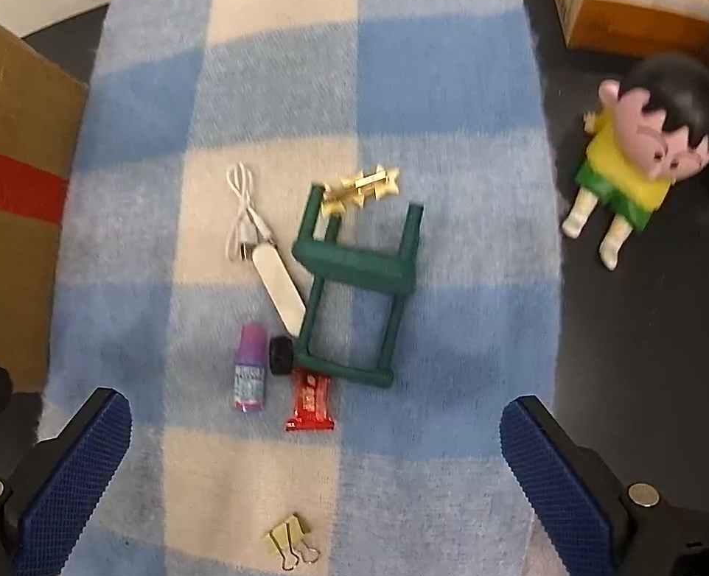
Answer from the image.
Please estimate how far the binder clip near <292, 540> lies from the blanket near <386, 111>.

0.298 meters

Please estimate how far the doll near <637, 148> lies from the small bottle near <250, 367>.

0.262 meters

Please estimate how far the spot at <681, 435> lies from the toy stool near <357, 258>.

0.251 meters

Please estimate how far the spot at <320, 246> lies from the spot at <282, 147>.

0.113 meters

